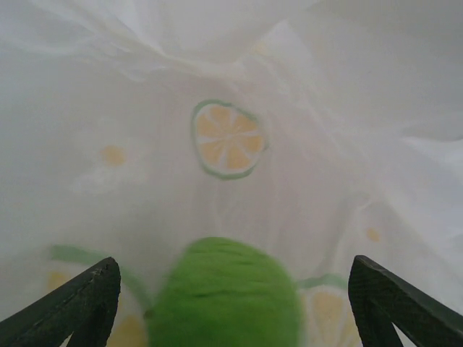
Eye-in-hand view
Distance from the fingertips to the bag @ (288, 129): 235 millimeters.
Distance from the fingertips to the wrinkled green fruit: 88 millimeters.
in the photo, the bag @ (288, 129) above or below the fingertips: Above.
